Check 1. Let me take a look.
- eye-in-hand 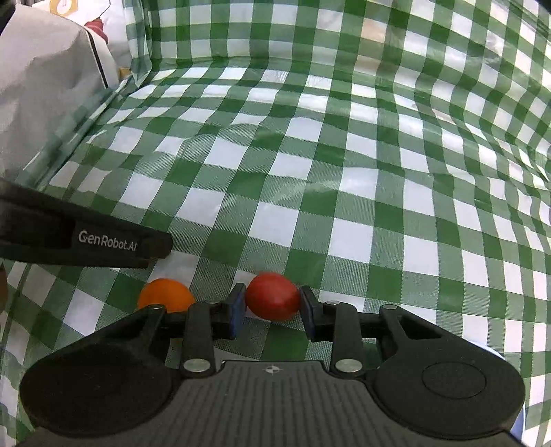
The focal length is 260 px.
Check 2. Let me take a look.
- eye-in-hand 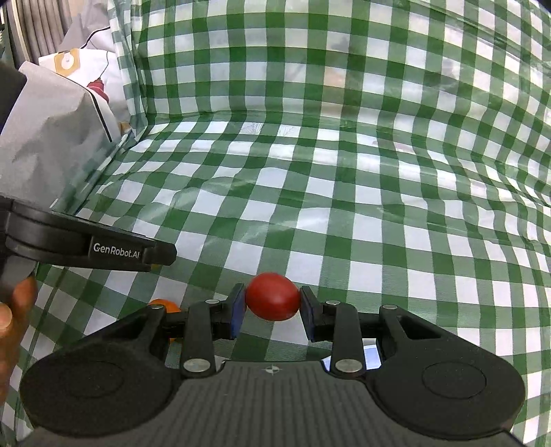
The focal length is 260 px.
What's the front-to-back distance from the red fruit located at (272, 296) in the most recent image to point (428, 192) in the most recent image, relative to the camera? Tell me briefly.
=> 16.8 cm farther.
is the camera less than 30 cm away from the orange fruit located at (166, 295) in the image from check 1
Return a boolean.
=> True
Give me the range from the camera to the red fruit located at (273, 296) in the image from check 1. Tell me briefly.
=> Maybe 13.2 cm.
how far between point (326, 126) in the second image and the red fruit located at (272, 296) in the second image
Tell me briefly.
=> I get 33.6 cm.
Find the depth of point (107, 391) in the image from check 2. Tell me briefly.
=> Approximately 4.0 cm.
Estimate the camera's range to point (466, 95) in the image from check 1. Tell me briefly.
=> 26.7 cm.
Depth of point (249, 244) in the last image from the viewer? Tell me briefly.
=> The depth is 26.4 cm.
